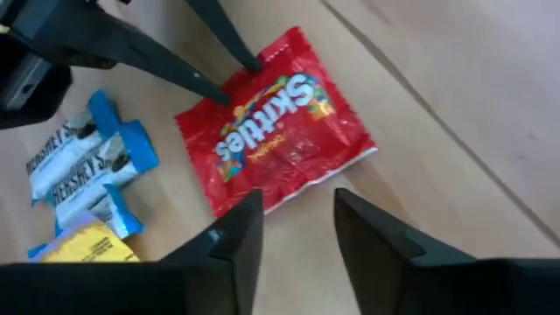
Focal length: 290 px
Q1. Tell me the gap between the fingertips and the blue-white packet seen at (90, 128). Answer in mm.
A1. Looks like 149 mm.

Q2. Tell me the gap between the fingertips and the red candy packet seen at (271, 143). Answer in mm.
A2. Looks like 37 mm.

